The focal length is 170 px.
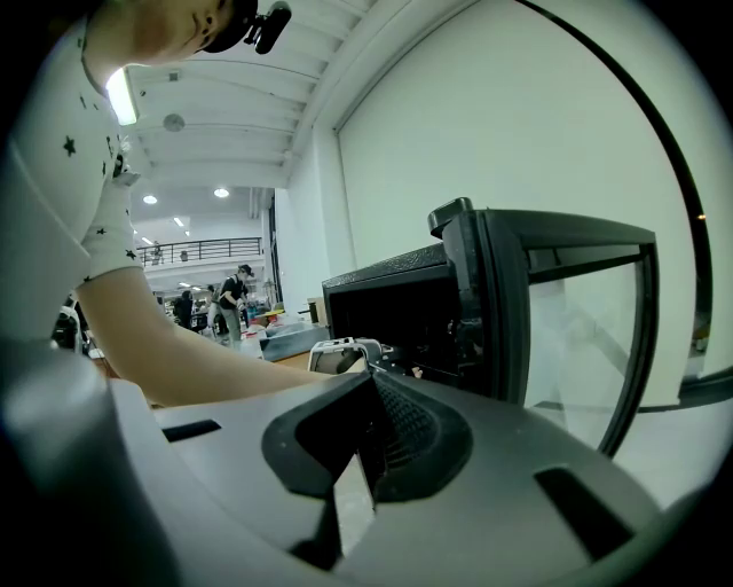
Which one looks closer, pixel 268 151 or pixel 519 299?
pixel 519 299

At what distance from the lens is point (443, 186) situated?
0.669m

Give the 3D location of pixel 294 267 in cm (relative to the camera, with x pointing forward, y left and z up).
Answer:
(202.5, 92.9, 24.9)

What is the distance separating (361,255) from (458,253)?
1.182 m

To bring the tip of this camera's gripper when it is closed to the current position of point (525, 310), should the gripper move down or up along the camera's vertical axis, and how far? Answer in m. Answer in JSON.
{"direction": "up", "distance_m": 0.043}

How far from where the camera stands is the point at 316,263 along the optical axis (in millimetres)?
1400

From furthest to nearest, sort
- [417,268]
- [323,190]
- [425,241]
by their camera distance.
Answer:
[323,190] → [425,241] → [417,268]

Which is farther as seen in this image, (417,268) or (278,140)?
(278,140)

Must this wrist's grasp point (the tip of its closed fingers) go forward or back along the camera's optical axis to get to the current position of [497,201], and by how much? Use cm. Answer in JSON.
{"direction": "forward", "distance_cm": 39.8}

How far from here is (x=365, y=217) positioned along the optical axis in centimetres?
114.8

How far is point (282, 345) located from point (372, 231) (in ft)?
3.049

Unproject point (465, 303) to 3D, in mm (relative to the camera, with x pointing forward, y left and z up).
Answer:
(85, -51, -8)

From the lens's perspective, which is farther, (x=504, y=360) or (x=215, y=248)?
(x=215, y=248)

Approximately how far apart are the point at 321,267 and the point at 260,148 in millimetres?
1816

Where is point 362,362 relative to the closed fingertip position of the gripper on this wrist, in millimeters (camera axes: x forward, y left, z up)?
(132, 4, -56)

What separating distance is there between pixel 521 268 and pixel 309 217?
1.634 meters

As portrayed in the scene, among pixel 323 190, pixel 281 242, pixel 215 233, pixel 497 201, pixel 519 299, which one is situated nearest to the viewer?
pixel 519 299

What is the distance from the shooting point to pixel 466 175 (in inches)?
22.67

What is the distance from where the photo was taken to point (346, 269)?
1.271 meters

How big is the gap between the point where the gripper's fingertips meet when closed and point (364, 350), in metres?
0.132

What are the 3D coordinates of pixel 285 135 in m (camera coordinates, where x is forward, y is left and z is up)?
(1.486, 0.971, 1.747)

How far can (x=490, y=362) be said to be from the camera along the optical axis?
0.231 ft

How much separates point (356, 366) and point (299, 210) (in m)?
1.892

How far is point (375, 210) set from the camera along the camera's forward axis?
106.5cm

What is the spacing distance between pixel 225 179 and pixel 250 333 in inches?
76.93

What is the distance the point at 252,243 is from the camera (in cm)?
496.3

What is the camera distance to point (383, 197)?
0.990m
